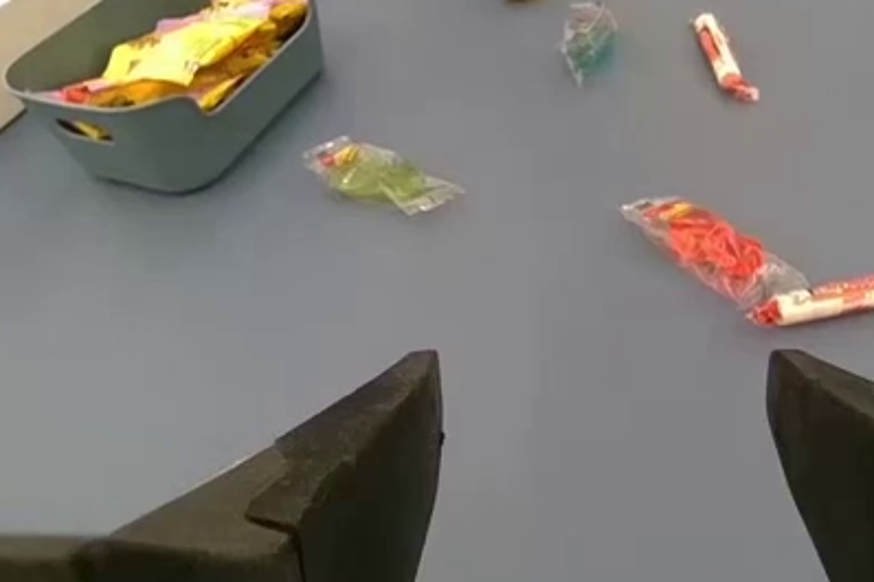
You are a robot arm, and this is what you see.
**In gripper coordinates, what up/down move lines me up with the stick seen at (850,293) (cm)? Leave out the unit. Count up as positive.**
-4.7

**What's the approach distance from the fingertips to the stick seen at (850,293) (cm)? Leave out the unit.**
16.1

